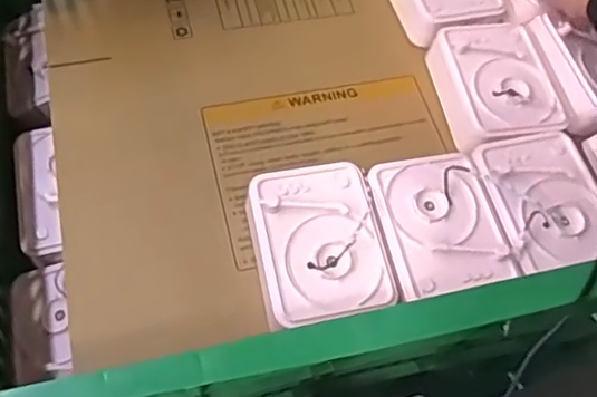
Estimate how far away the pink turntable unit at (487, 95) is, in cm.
63.1
